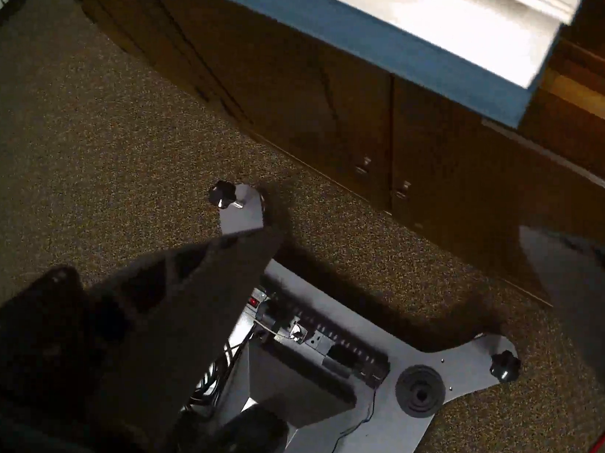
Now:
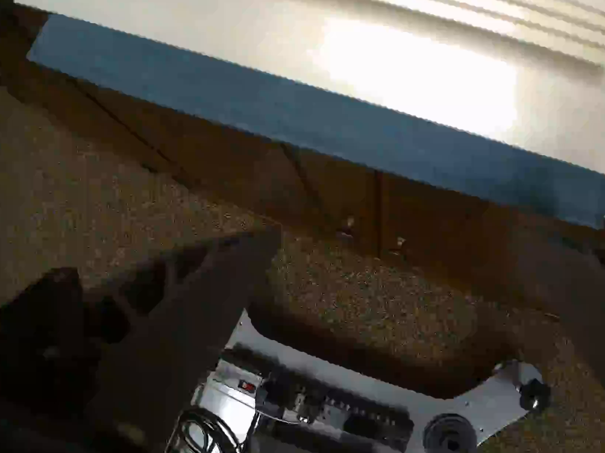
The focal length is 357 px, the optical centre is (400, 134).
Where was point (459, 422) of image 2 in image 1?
[432, 375]
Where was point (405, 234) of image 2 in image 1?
[411, 180]
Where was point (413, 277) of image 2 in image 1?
[418, 239]
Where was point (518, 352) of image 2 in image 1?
[501, 327]
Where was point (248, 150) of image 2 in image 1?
[294, 77]
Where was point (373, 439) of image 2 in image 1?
[350, 370]
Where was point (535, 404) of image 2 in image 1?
[504, 374]
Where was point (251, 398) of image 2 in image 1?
[253, 310]
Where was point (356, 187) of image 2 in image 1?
[374, 120]
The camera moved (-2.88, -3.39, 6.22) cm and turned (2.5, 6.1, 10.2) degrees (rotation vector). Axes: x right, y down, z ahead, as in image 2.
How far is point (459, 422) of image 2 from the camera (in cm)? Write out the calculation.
In image 1: (432, 375)
Lens distortion: too large to triangulate
Depth ~ 59.7 cm
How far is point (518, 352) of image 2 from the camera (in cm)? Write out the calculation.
In image 1: (501, 327)
Lens distortion: too large to triangulate
Depth ~ 74.3 cm
